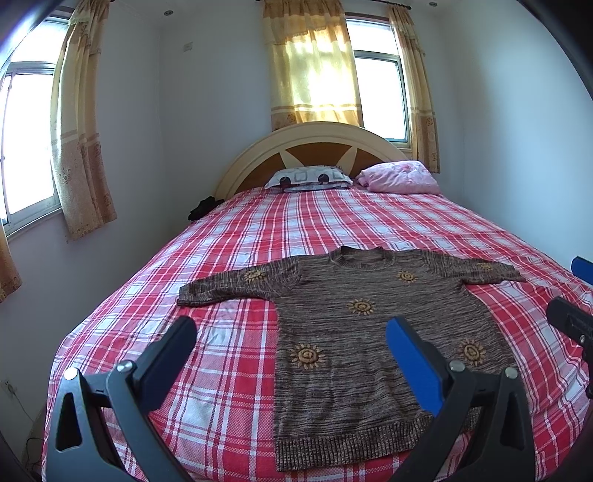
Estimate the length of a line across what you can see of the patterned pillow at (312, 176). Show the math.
True size: about 55.4 cm
Endpoints: (270, 178), (346, 175)
Size in pixels = sqrt((346 - 270)^2 + (178 - 175)^2) = 76 px
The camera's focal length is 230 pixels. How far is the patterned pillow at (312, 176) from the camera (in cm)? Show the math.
Depth = focal length * true size / size in pixels = 230 * 55.4 / 76 = 167.7 cm
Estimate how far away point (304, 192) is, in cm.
153.8
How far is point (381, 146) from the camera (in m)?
1.692
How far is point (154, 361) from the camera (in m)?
0.068
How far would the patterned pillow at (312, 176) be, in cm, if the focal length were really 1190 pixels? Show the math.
Depth = focal length * true size / size in pixels = 1190 * 55.4 / 76 = 867.4 cm
